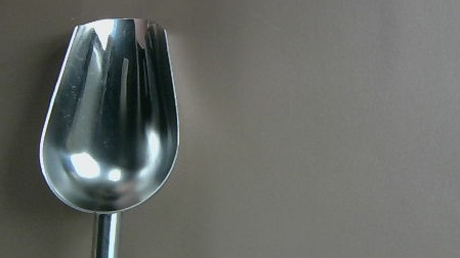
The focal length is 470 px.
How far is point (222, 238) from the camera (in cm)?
37.2
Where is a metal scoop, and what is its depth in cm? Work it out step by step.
Location: (111, 119)
Edge pixels: (38, 152), (161, 187)
Span in pixels = √((161 − 38)² + (187 − 152)²) = 128 px
Actual span ≈ 9.1 cm
Distance = focal length × actual span ÷ span in pixels = 470 × 9.1 ÷ 128 = 33.4 cm
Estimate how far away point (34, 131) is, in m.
0.377
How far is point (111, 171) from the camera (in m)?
0.351
